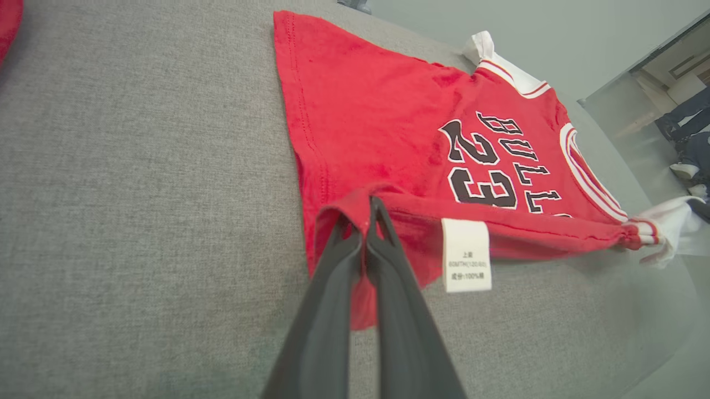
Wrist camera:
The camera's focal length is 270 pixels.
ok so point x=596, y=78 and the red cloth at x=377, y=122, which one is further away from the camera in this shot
point x=596, y=78
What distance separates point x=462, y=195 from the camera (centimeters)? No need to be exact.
24
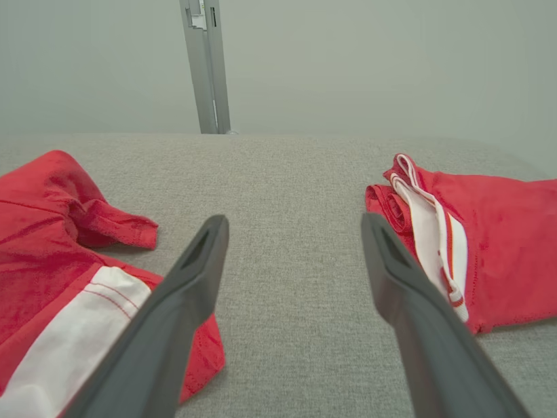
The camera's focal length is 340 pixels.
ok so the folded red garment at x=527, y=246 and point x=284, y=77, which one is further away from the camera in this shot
point x=284, y=77
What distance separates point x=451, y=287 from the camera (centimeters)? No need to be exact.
21
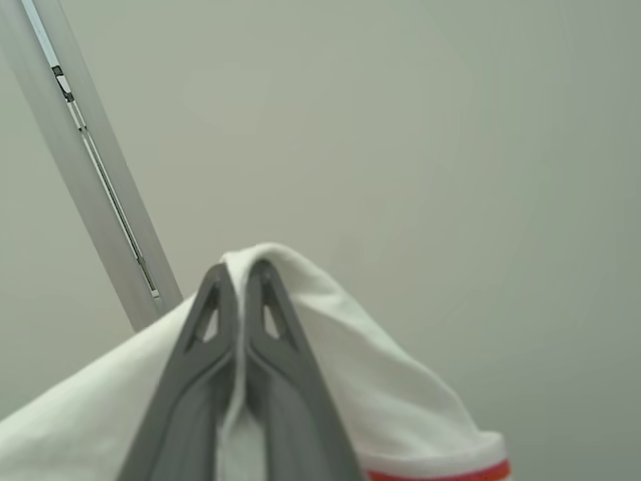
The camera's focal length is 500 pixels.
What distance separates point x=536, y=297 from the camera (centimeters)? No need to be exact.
62
